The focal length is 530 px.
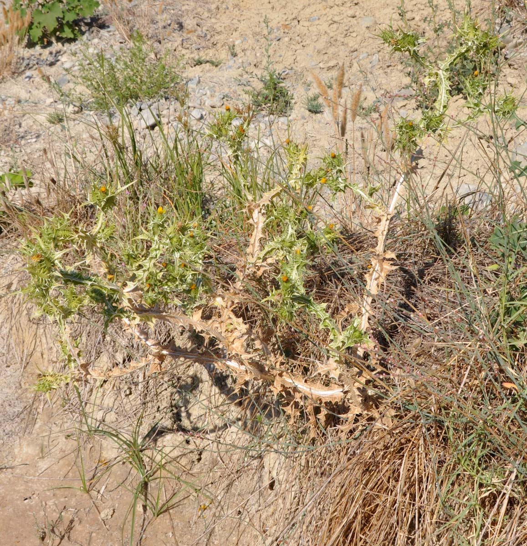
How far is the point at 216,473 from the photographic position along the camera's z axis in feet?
8.07

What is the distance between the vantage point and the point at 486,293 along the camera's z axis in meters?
2.19

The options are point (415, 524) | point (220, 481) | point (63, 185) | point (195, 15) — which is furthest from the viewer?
point (195, 15)

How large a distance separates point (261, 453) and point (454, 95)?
108 inches

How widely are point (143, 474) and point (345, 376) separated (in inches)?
48.2

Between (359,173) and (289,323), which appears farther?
(359,173)

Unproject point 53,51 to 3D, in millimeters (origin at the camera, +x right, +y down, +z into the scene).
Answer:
(-1954, -2066, 4945)

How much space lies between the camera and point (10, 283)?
9.62ft

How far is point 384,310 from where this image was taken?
2.28 m

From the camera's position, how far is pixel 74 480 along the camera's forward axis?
261 centimetres

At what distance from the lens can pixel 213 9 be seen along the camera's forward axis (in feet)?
16.9

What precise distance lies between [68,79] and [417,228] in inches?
138

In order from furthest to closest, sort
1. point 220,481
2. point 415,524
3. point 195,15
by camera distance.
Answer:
point 195,15, point 220,481, point 415,524

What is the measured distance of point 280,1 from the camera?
5.00 m

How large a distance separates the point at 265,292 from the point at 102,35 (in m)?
3.91

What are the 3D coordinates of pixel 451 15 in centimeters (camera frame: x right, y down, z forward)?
(150, -206, 424)

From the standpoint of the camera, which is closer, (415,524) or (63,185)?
(415,524)

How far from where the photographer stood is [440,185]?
3.14 meters

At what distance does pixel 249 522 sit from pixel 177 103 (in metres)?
3.03

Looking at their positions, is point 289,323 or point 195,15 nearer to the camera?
point 289,323

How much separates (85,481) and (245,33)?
12.9 ft

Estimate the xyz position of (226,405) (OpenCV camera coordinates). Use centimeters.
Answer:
(-18, 63, 254)

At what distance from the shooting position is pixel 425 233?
2467mm
